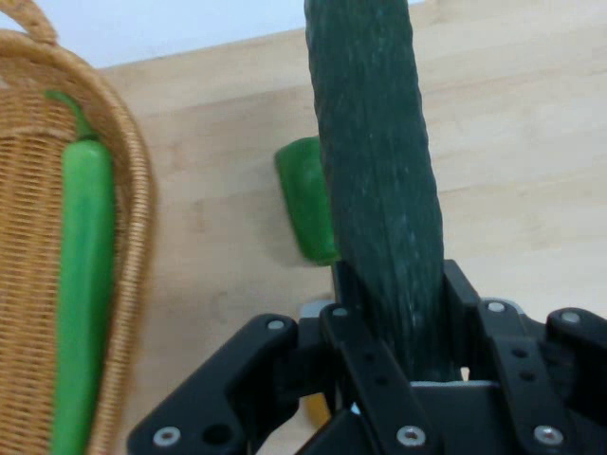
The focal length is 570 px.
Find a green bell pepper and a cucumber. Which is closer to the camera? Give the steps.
Green bell pepper: at (305, 204), depth ≈ 33.0 cm
Cucumber: at (379, 190), depth ≈ 17.5 cm
Comparison: 17.5 < 33.0
Closer to the camera: cucumber
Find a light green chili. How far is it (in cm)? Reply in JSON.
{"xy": [84, 283], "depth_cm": 35.5}
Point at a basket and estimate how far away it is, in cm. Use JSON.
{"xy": [27, 143], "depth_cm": 41.1}
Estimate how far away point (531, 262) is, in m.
0.358
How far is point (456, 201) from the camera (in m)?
0.371
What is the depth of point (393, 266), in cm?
17.2
